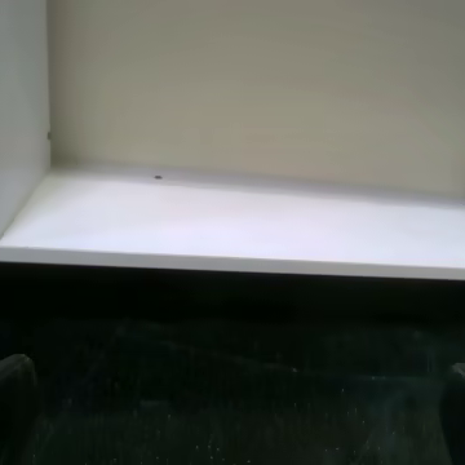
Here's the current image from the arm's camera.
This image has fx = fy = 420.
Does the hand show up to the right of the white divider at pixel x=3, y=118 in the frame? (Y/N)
Y
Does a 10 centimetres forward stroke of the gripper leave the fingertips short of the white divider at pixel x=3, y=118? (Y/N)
Y
